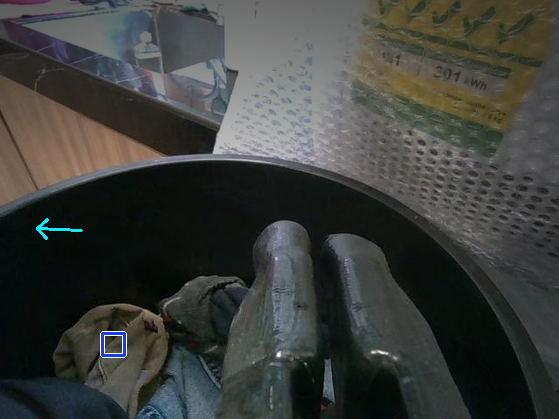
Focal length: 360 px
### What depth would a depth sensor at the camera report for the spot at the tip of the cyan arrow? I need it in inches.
8

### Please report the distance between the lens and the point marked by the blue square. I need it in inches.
11

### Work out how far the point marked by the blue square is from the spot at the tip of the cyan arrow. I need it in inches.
4

